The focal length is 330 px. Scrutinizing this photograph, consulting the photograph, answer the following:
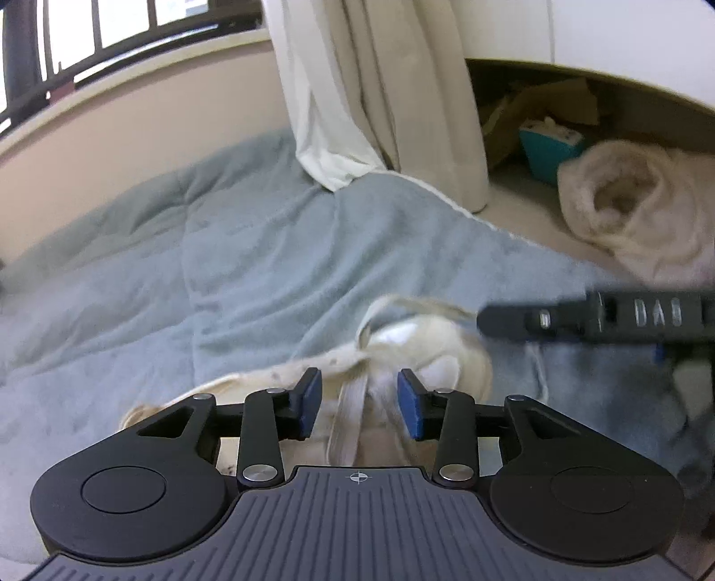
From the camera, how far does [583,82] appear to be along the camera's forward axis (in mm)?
404

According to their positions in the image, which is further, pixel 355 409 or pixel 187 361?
pixel 187 361

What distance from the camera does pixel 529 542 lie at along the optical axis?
0.039 meters

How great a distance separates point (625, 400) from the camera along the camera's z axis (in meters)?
0.175

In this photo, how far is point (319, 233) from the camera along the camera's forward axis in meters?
0.406

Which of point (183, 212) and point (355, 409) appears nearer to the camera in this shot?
point (355, 409)

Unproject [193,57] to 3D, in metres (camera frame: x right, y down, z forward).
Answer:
(-0.306, -0.444, 0.451)

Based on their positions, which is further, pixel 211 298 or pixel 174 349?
pixel 211 298

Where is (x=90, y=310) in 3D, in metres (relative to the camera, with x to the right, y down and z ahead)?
(-0.356, 0.021, 0.342)

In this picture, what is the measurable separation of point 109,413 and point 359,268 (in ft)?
0.986

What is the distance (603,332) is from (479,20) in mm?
473

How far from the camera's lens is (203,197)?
21.78 inches

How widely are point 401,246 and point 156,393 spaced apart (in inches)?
11.88

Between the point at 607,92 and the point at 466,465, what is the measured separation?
712 mm

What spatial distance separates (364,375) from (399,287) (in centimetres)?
15.5

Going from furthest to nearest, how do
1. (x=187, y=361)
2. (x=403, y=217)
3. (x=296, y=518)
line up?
(x=403, y=217) → (x=187, y=361) → (x=296, y=518)

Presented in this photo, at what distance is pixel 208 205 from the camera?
1.750ft

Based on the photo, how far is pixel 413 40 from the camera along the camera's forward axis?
1.176 feet

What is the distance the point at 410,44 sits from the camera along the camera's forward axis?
36.1 cm

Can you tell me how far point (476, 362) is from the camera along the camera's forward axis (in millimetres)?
204

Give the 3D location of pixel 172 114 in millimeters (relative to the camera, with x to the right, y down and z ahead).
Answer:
(-357, -348, 505)

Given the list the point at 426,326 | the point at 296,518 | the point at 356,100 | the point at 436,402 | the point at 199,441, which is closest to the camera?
the point at 296,518

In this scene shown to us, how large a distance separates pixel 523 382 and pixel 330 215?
0.314m
